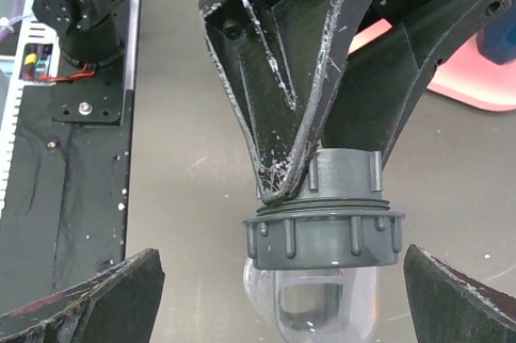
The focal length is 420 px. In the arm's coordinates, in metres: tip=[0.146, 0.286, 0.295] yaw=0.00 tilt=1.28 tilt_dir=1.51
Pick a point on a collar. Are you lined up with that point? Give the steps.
Collar: at (324, 239)
Spot straight below the gripper: (281, 262)
Offset right in the picture ≈ 0.014 m
Offset up in the picture ≈ 0.007 m
Picture right, in the arm's axes = (cos(yaw), sin(yaw)) = (cos(0.00), sin(0.00)) = (1.000, 0.000)
Picture up, in the arm's axes = (-sin(yaw), cos(yaw)) = (0.000, 1.000)
Move = offset right · picture right + offset up · picture up = 0.014 · (1.000, 0.000) + 0.007 · (0.000, 1.000) = (0.014, 0.007) m
Target = tip + move = (0.146, 0.286) + (0.014, 0.007) = (0.160, 0.293) m
Distance to move = √(0.014² + 0.007²) = 0.016 m
Lined up (within 0.02 m)? 0.016 < 0.02, so yes
